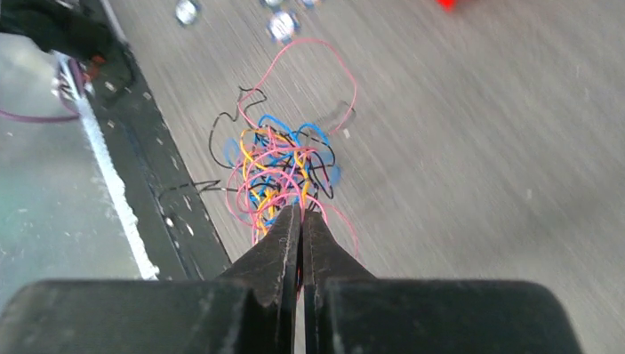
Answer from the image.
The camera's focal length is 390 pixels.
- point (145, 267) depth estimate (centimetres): 49
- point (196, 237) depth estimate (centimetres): 46
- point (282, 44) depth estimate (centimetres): 44
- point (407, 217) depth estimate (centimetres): 36
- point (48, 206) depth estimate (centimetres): 58
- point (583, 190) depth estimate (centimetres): 31
